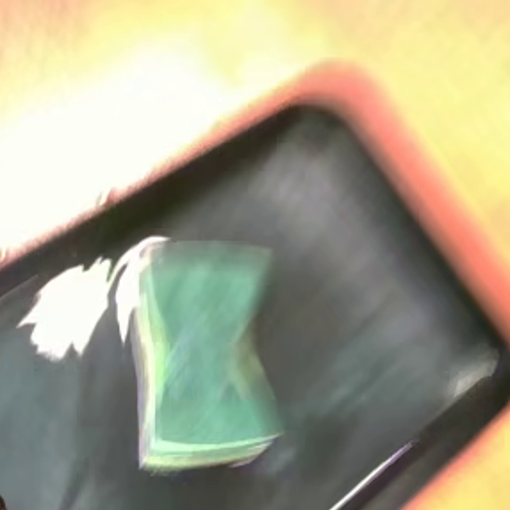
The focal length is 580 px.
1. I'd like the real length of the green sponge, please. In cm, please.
about 10.8 centimetres
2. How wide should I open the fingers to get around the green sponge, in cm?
about 5.4 centimetres
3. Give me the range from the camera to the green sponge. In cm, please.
about 27.1 centimetres
